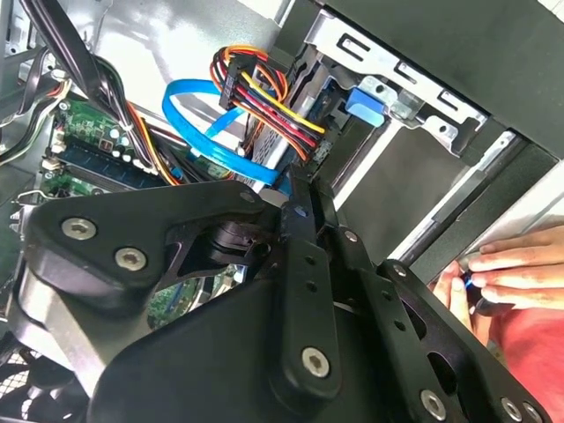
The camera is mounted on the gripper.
### What's the depth of the spot at pixel [70, 361] in this frame in centimeters? Roughly is fine.
The spot at pixel [70, 361] sits 7 cm from the camera.

### What's the depth of the spot at pixel [166, 309] in this frame in centimeters? Roughly is fine.
The spot at pixel [166, 309] sits 42 cm from the camera.

### What's the depth of the spot at pixel [247, 70] in this frame in centimeters? Roughly is fine.
The spot at pixel [247, 70] sits 15 cm from the camera.

### What's the depth of the spot at pixel [150, 336] in this frame in centimeters? Roughly is fine.
The spot at pixel [150, 336] sits 6 cm from the camera.

### What's the depth of the spot at pixel [532, 260] in this frame in centimeters? Roughly is fine.
The spot at pixel [532, 260] sits 36 cm from the camera.

### What's the depth of the spot at pixel [484, 307] in this frame in centimeters? Roughly is fine.
The spot at pixel [484, 307] sits 39 cm from the camera.

